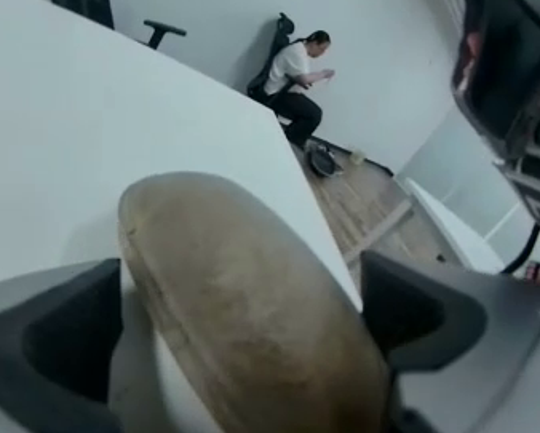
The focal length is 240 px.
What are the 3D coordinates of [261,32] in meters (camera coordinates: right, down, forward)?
(-0.038, -1.581, 1.690)

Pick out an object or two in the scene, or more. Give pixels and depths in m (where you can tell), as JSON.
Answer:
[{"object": "seated person", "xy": [293, 80], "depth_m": 1.654}, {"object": "case", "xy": [259, 344]}]

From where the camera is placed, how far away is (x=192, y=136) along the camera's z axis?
256 mm

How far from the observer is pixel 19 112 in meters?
0.121

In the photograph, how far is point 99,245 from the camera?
135 millimetres

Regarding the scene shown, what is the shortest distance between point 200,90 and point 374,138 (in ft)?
12.617

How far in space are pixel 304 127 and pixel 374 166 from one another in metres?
2.465

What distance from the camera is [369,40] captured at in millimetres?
2166

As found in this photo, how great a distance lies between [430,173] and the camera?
13.678 ft

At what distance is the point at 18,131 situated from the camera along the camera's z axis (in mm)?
116

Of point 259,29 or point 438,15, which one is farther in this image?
point 438,15

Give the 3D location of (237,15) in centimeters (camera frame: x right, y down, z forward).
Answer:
(-23.4, -162.2, 149.2)

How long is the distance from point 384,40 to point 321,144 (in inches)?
60.26

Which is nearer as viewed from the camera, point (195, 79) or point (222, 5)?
point (195, 79)

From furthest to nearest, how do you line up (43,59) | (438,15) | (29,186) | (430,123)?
(430,123) → (438,15) → (43,59) → (29,186)

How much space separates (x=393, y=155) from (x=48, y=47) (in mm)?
4929

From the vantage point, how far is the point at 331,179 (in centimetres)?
268.7

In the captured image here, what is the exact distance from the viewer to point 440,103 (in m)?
3.697
